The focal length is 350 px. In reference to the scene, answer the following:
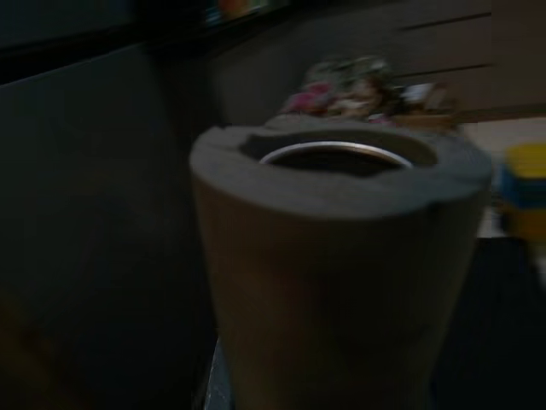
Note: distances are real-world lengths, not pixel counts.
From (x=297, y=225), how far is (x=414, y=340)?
0.042 meters

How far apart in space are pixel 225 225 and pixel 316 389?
0.139 feet

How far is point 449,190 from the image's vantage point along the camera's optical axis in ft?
0.211

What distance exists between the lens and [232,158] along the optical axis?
0.068 m

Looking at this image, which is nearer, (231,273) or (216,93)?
(231,273)

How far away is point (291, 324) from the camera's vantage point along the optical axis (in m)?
0.066

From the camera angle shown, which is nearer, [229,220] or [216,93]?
[229,220]

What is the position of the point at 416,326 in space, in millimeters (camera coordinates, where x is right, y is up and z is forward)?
(30, -26, 72)

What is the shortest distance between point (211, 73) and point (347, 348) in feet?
2.952

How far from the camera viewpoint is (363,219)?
5.4 cm

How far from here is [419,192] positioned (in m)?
0.060

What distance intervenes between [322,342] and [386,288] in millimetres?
17

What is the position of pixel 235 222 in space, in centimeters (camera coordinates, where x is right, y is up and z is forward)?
(-0.6, -0.4, 6.0)

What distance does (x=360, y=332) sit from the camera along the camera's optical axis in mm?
66

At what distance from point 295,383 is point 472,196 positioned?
54 millimetres

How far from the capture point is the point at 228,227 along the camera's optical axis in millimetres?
62

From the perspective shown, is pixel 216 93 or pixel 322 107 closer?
pixel 216 93

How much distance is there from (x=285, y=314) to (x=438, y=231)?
0.033 metres

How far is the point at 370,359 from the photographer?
0.071 meters

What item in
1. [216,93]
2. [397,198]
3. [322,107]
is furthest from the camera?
[322,107]

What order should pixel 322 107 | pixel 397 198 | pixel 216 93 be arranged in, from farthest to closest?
pixel 322 107
pixel 216 93
pixel 397 198

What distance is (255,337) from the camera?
0.235 ft

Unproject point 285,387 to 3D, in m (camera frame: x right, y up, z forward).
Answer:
(0.003, -0.041, 0.076)
